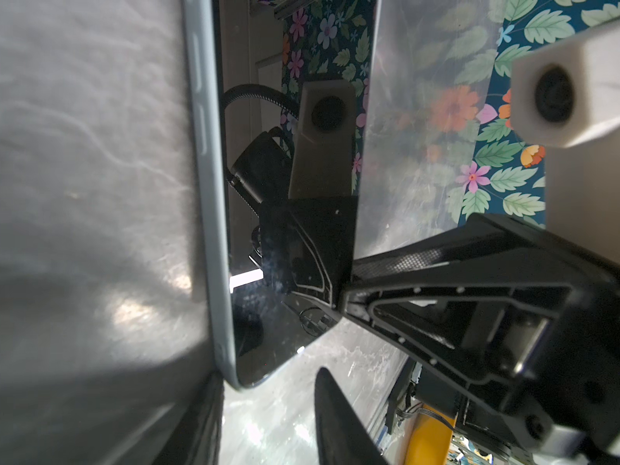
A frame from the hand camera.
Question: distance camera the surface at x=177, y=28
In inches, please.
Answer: Estimated at 2.2 inches.

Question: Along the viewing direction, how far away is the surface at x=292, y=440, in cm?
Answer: Depth: 15.7 centimeters.

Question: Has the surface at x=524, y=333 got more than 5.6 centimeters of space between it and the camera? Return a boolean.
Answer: true

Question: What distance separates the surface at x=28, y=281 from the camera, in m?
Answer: It's 0.043 meters away.

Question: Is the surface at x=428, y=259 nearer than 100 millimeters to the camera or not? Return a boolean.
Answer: false

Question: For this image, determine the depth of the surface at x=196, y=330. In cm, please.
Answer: Roughly 8.0 centimeters from the viewpoint.

